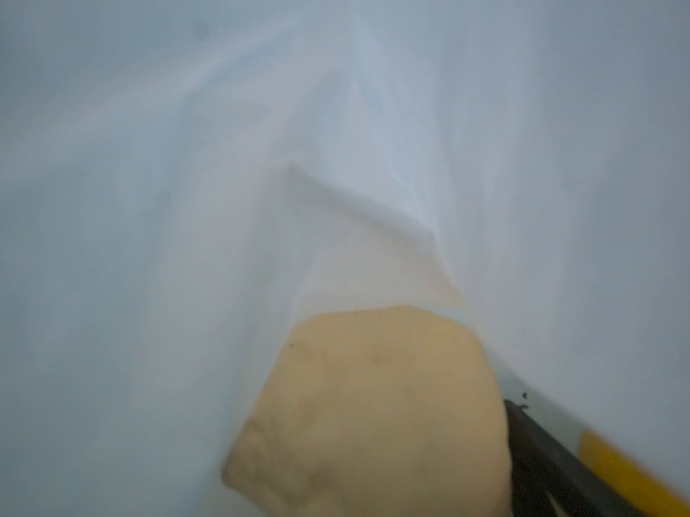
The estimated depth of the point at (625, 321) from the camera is 5.2 in.
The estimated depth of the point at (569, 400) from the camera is 4.7 in.
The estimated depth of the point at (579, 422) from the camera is 4.5 in.
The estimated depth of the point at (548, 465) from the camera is 2.7 in.
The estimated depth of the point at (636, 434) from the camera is 4.3 in.
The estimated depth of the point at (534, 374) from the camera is 5.0 in.
